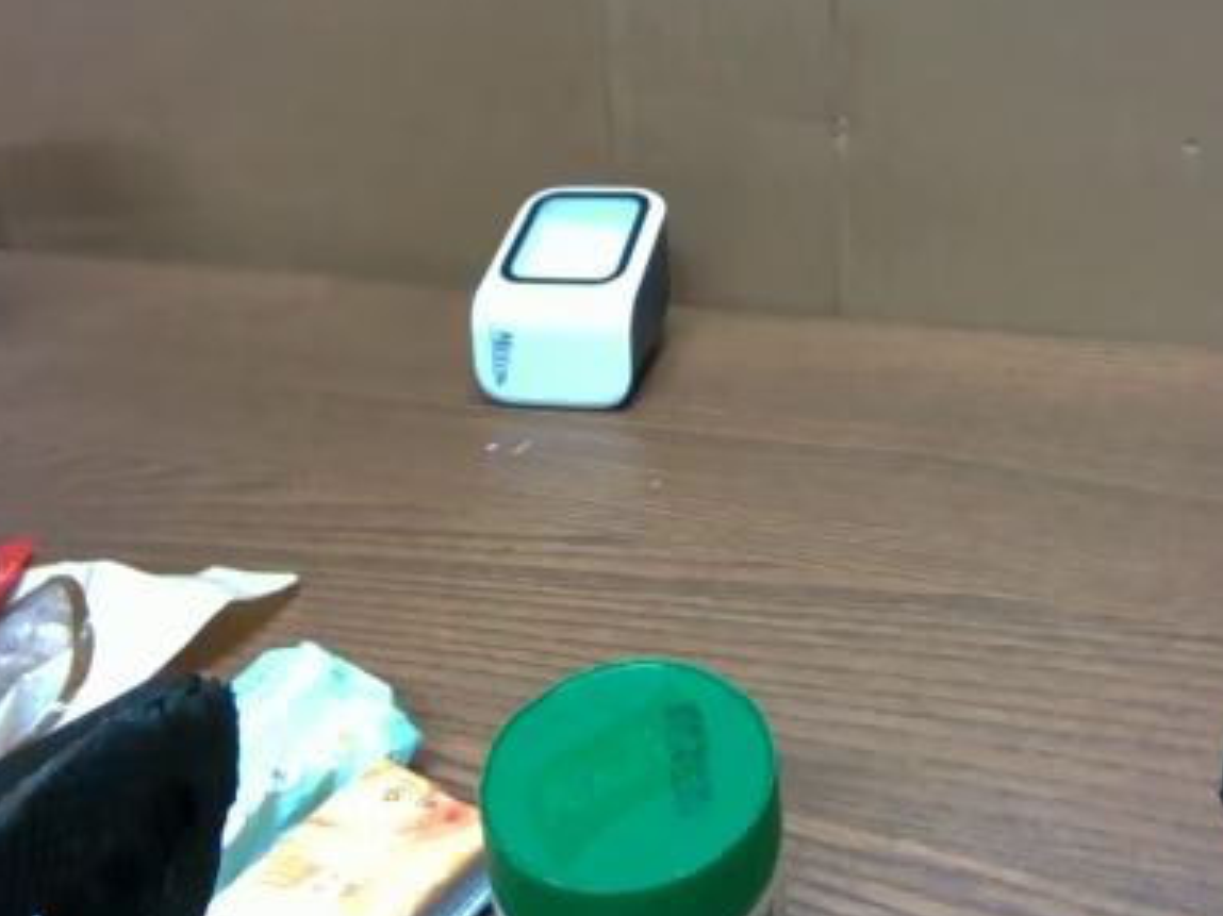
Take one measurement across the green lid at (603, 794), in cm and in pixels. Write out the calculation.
Physical size ≈ 6.4 cm
Opposite edges: (480, 794), (777, 794)
Apparent size = 777 - 480 = 297 px
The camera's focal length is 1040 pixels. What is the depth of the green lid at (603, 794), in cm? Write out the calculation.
Distance from the camera = focal length × physical size / apparent size = 1040 × 6.4 / 297 = 22.4 cm
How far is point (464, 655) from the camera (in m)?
0.39
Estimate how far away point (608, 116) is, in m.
0.66
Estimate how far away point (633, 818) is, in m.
0.22
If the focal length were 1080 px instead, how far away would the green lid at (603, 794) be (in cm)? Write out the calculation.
Distance from the camera = focal length × physical size / apparent size = 1080 × 6.4 / 297 = 23.3 cm
